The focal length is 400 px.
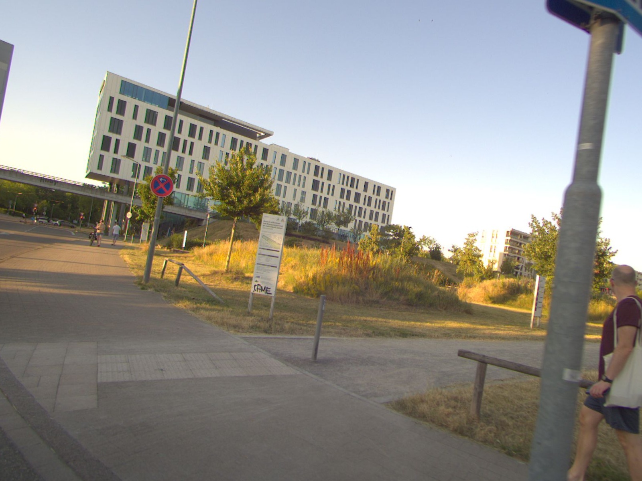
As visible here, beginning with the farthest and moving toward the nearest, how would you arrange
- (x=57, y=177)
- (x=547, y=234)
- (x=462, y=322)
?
(x=57, y=177), (x=547, y=234), (x=462, y=322)

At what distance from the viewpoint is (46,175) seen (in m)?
61.2

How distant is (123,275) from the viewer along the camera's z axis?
12.0 metres

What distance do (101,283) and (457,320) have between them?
35.6 ft

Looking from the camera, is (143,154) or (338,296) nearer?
(338,296)

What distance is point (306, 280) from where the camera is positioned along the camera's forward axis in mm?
15252

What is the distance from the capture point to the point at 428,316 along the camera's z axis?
544 inches

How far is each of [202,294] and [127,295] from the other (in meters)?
2.02

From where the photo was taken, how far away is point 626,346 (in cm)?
271

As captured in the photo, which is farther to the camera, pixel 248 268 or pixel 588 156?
pixel 248 268

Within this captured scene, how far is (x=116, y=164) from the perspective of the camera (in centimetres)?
7618

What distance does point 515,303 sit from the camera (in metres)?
31.9

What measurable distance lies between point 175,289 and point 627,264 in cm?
959

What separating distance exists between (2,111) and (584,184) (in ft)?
294

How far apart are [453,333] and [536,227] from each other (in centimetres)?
1679

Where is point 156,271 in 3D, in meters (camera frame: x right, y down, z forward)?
(-6.26, 1.15, 15.59)

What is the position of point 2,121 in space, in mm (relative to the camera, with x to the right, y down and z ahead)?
(-52799, -18973, 70218)

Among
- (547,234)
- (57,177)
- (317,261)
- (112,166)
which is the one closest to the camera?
(317,261)

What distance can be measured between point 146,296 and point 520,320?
17151mm

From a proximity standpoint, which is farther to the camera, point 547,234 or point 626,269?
point 547,234

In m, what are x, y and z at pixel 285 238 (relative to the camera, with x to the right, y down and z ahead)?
(-0.71, -0.03, 8.08)

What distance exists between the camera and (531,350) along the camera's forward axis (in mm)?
9691

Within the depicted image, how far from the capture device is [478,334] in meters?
11.0
